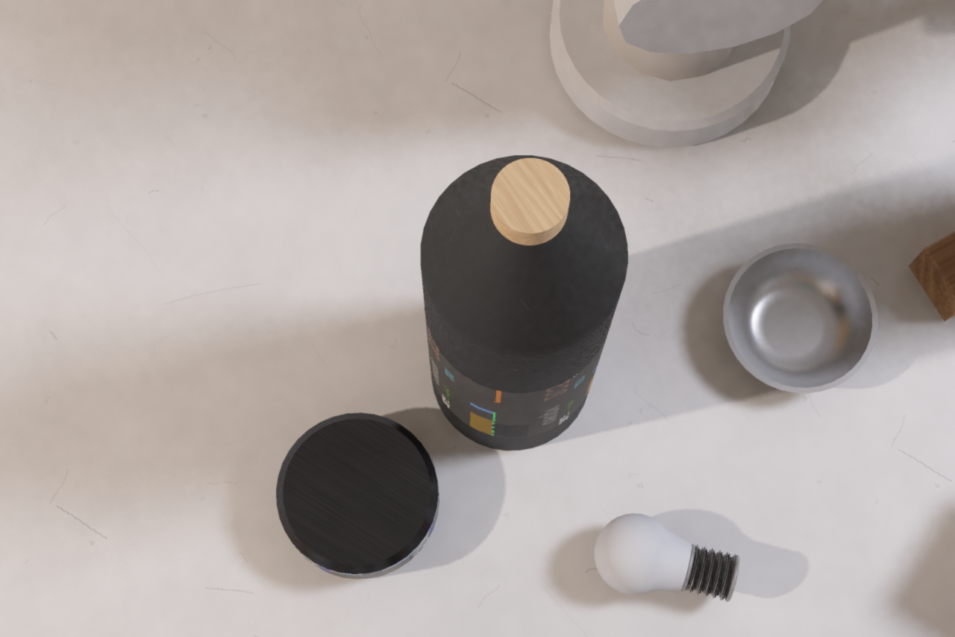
From this vantage point, how far off is the bowl seen at <800, 318>? Use m. Return JSON.

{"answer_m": 0.971}

What depth does the camera see the bulb seen at <660, 560> at? Use m. Return JSON.

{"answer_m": 0.904}

how far away is point <455, 80> from the camera in this shot
Use m. Return JSON.

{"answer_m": 1.008}

How far away from the viewer does the bottle seen at <519, 297> sit? Use m. Return JSON.

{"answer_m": 0.704}

How far does point <582, 408> lie from the point of view of this shot? Use m. Return JSON.

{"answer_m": 0.962}

i need the depth for the can seen at <358, 495>
Use m. Return JSON.

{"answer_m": 0.914}

how far between the bottle seen at <519, 297> and the bulb seen at <660, 560>
Use m. Return JSON.

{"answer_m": 0.252}

